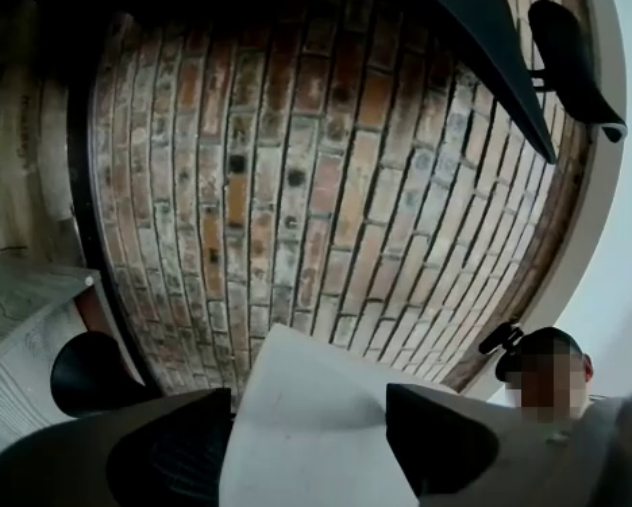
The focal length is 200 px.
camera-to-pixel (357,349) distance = 57.4 centimetres
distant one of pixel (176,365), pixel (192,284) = Pixel (176,365)
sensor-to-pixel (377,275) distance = 48.0 centimetres
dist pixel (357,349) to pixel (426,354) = 26.5 centimetres
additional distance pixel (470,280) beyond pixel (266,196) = 8.9 centimetres
